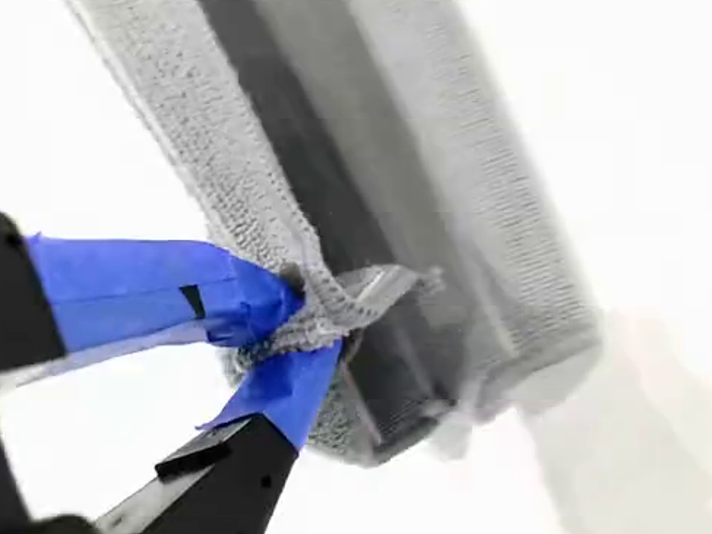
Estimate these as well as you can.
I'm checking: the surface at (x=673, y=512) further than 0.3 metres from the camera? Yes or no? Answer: No.
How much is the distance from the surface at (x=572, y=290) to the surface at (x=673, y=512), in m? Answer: About 0.053 metres.
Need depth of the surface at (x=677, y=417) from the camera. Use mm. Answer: About 146 millimetres.
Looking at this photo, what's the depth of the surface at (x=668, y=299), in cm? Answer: About 14.7 centimetres.
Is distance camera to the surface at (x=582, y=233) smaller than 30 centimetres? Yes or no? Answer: Yes.
